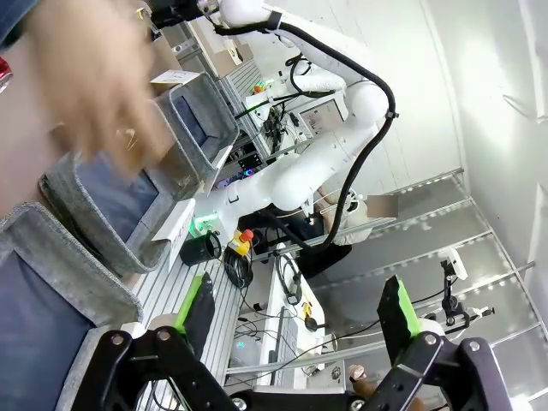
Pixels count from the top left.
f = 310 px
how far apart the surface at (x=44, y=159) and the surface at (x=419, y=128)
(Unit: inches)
147
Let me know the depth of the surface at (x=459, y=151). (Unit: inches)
134
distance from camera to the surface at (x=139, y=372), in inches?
3
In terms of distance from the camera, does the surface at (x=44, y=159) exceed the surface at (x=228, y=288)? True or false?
False.
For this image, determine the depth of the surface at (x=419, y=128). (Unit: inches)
132
